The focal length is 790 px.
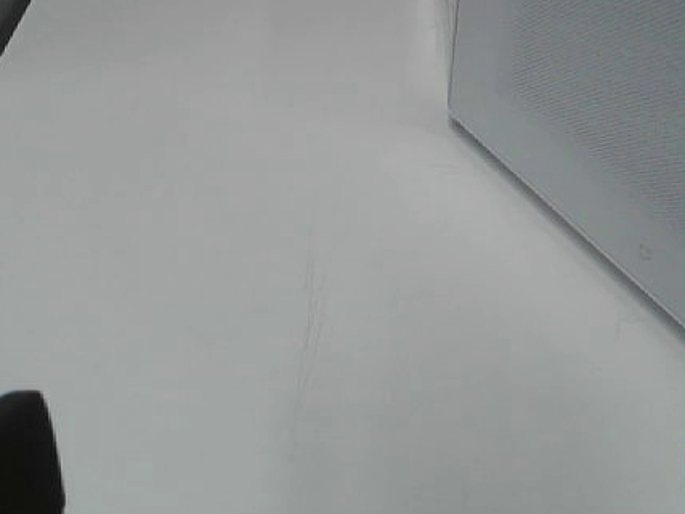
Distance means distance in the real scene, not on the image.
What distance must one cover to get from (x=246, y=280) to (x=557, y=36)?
0.220 metres

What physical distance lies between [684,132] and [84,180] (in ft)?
1.203

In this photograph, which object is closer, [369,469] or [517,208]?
[369,469]

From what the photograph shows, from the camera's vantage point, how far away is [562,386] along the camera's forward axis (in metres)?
0.405

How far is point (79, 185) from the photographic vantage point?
524 millimetres

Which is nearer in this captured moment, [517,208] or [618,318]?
[618,318]

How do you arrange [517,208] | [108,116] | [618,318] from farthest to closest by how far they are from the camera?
[108,116] → [517,208] → [618,318]

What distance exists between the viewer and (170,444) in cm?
39.7

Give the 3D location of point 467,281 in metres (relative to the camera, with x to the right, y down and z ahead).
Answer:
(0.072, 0.014, 0.453)

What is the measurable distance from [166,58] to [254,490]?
0.363 metres

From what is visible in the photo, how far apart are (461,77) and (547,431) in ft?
0.782

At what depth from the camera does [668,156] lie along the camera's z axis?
1.230 ft

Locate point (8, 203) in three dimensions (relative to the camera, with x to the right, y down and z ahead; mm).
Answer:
(-211, -34, 516)

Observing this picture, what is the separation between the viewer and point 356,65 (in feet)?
1.952

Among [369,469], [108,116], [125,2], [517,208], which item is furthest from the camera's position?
[125,2]

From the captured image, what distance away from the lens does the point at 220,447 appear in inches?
15.51

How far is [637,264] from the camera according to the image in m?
0.430

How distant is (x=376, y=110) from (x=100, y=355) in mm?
253

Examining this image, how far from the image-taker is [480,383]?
40.9 cm

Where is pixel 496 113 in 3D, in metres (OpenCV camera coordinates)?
(0.097, -0.091, 0.493)

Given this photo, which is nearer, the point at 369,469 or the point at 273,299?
the point at 369,469

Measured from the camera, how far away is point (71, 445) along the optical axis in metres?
0.399

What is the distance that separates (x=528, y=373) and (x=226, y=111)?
0.948 ft
